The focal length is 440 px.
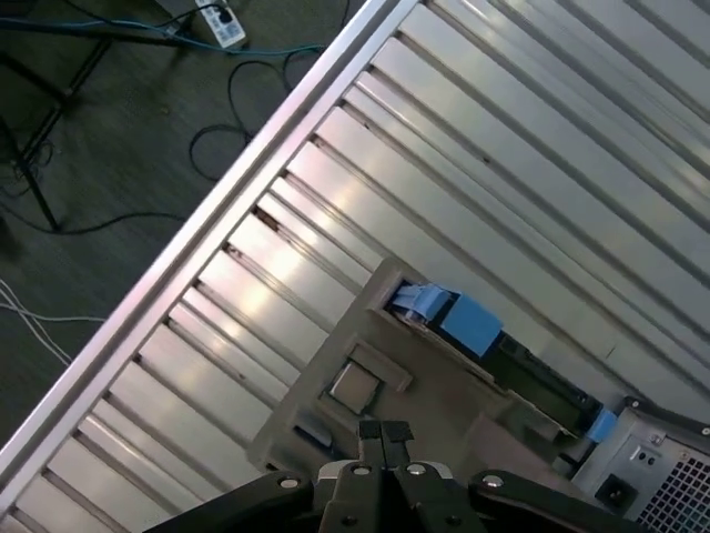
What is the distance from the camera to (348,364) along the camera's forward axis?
1.183 feet

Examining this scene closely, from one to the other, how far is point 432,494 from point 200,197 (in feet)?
4.03

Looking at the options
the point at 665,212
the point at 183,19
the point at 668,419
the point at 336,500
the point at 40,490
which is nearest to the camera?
the point at 336,500

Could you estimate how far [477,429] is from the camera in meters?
0.36

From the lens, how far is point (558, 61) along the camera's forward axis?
1.287 ft

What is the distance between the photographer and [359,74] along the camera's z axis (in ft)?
1.27

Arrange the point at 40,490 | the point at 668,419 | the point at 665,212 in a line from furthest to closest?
1. the point at 665,212
2. the point at 40,490
3. the point at 668,419

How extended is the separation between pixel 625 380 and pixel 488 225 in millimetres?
180

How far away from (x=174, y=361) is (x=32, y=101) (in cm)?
121.6

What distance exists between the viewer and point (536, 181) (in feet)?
1.27

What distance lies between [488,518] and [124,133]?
4.469 feet

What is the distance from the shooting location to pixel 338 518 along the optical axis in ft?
0.30

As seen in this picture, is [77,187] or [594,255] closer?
[594,255]

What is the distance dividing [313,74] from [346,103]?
0.04 m

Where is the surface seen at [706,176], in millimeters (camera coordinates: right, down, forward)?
(320, -86, 393)

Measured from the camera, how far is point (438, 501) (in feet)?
0.32

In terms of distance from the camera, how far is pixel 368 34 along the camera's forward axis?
0.39 metres

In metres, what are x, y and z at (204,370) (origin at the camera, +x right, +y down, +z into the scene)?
(-0.125, 0.083, 0.371)

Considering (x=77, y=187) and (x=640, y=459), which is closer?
(x=640, y=459)

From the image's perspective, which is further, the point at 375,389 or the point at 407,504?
the point at 375,389

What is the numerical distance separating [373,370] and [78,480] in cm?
26.4

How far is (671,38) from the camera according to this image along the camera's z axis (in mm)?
397

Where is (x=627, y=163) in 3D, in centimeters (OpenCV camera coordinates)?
(24.6, -9.7, 39.1)
